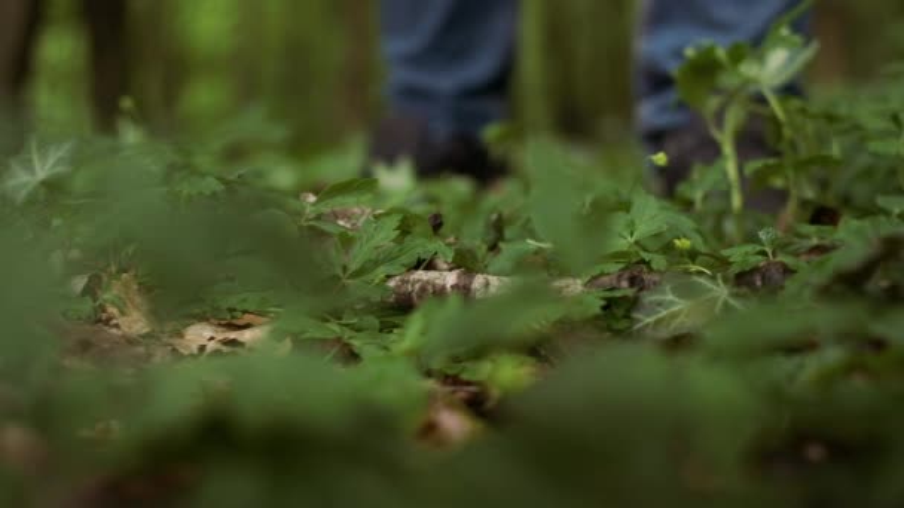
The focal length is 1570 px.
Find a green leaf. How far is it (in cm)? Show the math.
Pixel: (344, 195)
Edge pixels: (311, 207), (376, 183)
Apparent size = √((376 - 311)² + (207 - 183)²) = 69 px
Physical size ≈ 4.4 cm
Distance = focal length · physical size / apparent size = 1570 · 4.4 / 69 = 100.1 cm
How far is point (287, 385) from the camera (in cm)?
71.1
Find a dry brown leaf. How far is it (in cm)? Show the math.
Pixel: (217, 339)
Edge pixels: (171, 342), (266, 334)
Apparent size = √((266 - 171)² + (342 - 334)²) = 95 px
Physical size ≈ 5.6 cm
Distance = focal length · physical size / apparent size = 1570 · 5.6 / 95 = 92.5 cm
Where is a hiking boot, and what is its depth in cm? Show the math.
Pixel: (431, 150)
Edge pixels: (370, 137), (504, 168)
Apparent size = √((504 - 370)² + (168 - 137)²) = 138 px
Physical size ≈ 18.0 cm
Distance = focal length · physical size / apparent size = 1570 · 18.0 / 138 = 204.8 cm
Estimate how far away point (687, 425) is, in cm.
69.6
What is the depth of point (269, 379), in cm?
70.7
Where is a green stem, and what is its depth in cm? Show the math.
Pixel: (733, 183)
Edge pixels: (727, 134), (741, 239)
Apparent size = √((741 - 727)² + (239 - 134)²) = 106 px
Physical size ≈ 7.8 cm
Distance = focal length · physical size / apparent size = 1570 · 7.8 / 106 = 115.5 cm
